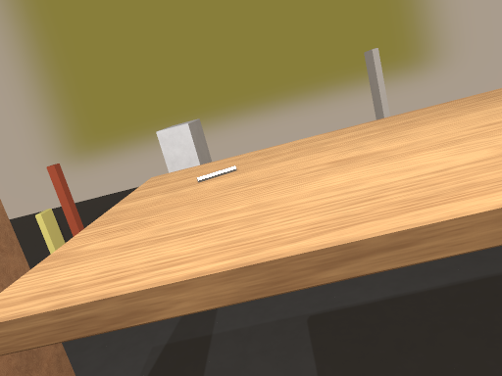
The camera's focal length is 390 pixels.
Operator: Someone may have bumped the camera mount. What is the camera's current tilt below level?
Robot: 13 degrees.
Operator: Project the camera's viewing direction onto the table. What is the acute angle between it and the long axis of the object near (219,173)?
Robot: 75 degrees.
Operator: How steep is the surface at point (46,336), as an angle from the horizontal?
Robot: 90 degrees.
